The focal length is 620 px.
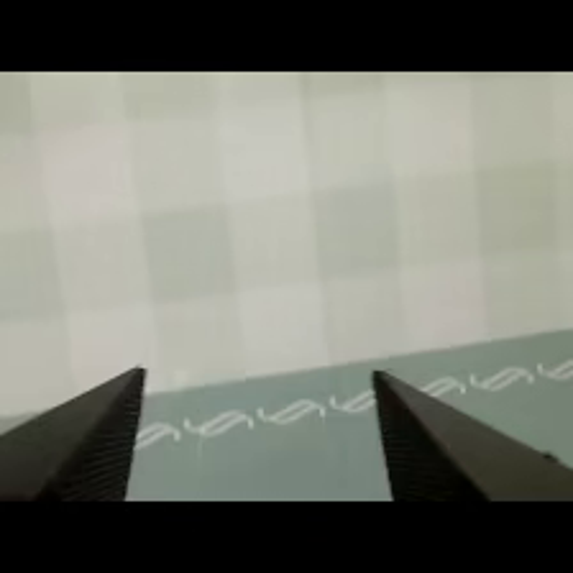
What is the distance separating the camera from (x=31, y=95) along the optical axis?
0.270 metres

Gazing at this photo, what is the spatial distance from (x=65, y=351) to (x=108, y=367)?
0.068 feet

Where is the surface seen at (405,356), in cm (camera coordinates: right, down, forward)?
(6.7, 2.9, 29.7)

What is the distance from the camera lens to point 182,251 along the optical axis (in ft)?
0.930

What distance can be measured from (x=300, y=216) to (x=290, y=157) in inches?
1.08

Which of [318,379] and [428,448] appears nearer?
[428,448]

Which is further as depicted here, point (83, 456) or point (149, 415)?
point (149, 415)

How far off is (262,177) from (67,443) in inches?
8.33

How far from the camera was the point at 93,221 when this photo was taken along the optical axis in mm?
278

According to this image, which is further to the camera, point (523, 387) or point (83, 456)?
point (523, 387)

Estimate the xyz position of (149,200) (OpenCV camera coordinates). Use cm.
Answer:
(-5.3, -4.4, 28.0)

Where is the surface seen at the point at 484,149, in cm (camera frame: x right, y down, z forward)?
(10.4, -7.0, 29.2)

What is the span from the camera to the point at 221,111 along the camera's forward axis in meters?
0.279

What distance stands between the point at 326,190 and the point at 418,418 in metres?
0.200

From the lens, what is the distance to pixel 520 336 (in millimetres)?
302

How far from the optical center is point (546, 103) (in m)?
0.293

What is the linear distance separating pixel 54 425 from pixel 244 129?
21.2cm

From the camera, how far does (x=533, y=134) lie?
29.4cm

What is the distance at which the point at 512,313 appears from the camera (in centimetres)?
30.0

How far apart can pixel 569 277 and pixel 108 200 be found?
0.224 m

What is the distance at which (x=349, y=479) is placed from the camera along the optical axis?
0.298 metres
